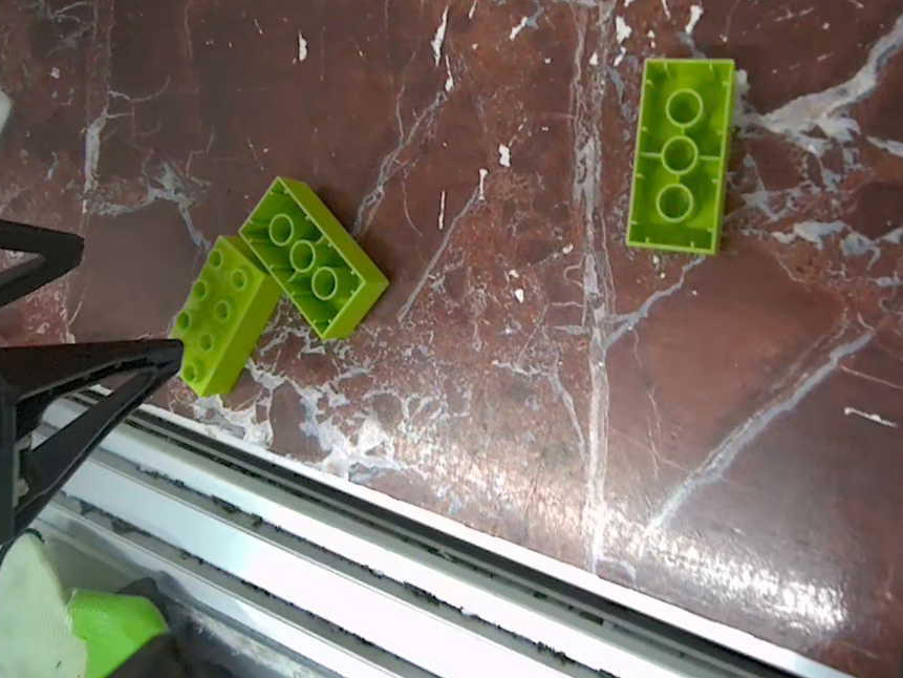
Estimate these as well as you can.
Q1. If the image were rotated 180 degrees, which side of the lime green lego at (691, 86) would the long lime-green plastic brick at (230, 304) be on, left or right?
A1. Right

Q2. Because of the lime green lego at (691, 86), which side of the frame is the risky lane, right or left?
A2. Right

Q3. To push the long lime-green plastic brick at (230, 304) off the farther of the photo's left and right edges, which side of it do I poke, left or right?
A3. Left

